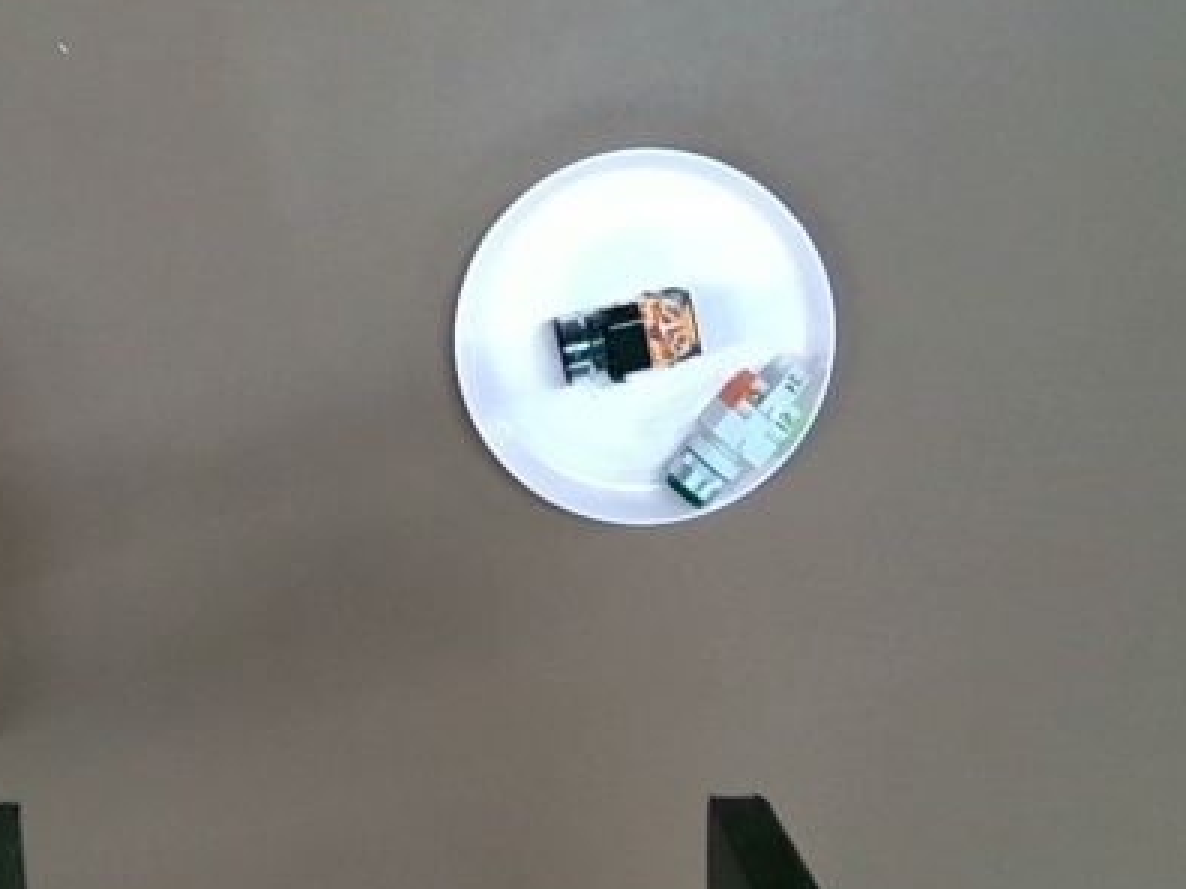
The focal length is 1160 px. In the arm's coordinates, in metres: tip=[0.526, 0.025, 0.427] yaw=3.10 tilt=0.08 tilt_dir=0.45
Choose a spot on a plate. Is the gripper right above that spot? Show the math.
Plate: at (618, 228)
Going straight down, the gripper lands at: (471, 390)
Gap right in the picture ~ 0.074 m
Gap up in the picture ~ 0.078 m
Picture right, in the arm's axes = (cos(yaw), sin(yaw)) = (cos(3.10), sin(3.10)) = (-0.999, 0.042)
Picture up, in the arm's axes = (-sin(yaw), cos(yaw)) = (-0.042, -0.999)
Move = gap right * picture right + gap up * picture up = 0.074 * (-0.999, 0.042) + 0.078 * (-0.042, -0.999) = (-0.077, -0.075) m
Goal = tip + move = (0.526, 0.025) + (-0.077, -0.075) = (0.449, -0.050) m
Distance to move = sqrt((-0.077)**2 + (-0.075)**2) = 0.107 m
Lined up (within 0.02 m)? 0.107 >= 0.02, so no
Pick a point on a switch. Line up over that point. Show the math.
Switch: at (741, 426)
Going straight down, the gripper lands at: (471, 390)
Gap right in the picture ~ 0.130 m
Gap up in the picture ~ -0.016 m
Picture right, in the arm's axes = (cos(yaw), sin(yaw)) = (cos(3.10), sin(3.10)) = (-0.999, 0.042)
Picture up, in the arm's axes = (-sin(yaw), cos(yaw)) = (-0.042, -0.999)
Move = gap right * picture right + gap up * picture up = 0.130 * (-0.999, 0.042) + (-0.016) * (-0.042, -0.999) = (-0.129, 0.021) m
Goal = tip + move = (0.526, 0.025) + (-0.129, 0.021) = (0.397, 0.046) m
Distance to move = sqrt((-0.129)**2 + 0.021**2) = 0.131 m
Already lined up (within 0.02 m)? 0.131 >= 0.02, so no
